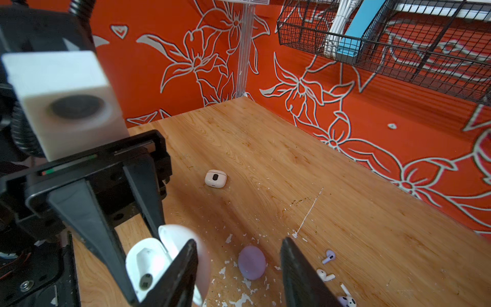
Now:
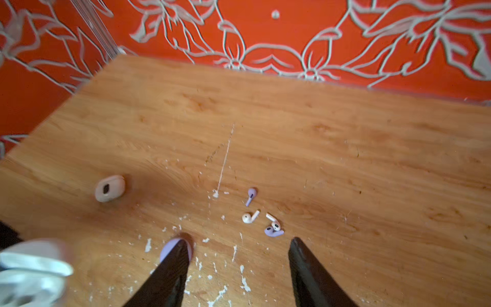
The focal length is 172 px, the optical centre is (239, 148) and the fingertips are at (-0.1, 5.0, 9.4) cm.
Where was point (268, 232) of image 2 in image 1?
[343, 301]
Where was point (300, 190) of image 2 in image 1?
[381, 285]
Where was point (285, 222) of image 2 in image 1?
[360, 305]
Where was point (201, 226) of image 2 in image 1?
[276, 252]
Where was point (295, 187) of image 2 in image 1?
[376, 279]
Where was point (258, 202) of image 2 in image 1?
[333, 267]
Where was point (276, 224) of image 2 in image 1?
[353, 300]
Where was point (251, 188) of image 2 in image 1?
[331, 251]
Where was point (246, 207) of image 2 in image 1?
[321, 264]
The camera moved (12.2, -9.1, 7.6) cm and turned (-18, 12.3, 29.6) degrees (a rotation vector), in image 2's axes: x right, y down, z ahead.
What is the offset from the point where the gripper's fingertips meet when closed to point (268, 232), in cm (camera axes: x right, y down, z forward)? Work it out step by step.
Match in image 1: (343, 301)
Lens distortion: small
With the camera's turn undone = (343, 301) rotated by (18, -12.3, -29.6) degrees = (322, 172)
Parallax in y = 172 - 232 = -60 px
Pixels from centre = 172 - 148 = 24 px
Depth = (focal length · move down - pixels from centre · move ahead) / parallax = (172 · (-9.1) - 24 · 7.6) / (-60) = (-1565.2 - 182.4) / (-60) = -1747.6 / (-60) = 29.1 cm
Right of the camera ≈ 5.0 cm
Down from the camera ≈ 13.3 cm
From the fingertips = (right, down, depth) - fingertips = (5.0, 13.3, 29.1) - (-0.1, 5.0, 9.4) = (5.1, 8.3, 19.7) cm
Is that point where the fingertips would close? no
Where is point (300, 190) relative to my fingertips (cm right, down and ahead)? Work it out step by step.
Match in image 1: (381, 285)
Lens distortion: small, but non-square pixels can throw off triangulation
Depth ≈ 32.8 cm
Right of the camera ≈ 11.6 cm
Down from the camera ≈ 7.5 cm
From the fingertips = (right, down, depth) - fingertips = (11.6, 7.5, 32.8) - (-0.1, 5.0, 9.4) = (11.7, 2.5, 23.4) cm
Is that point where the fingertips would close? no
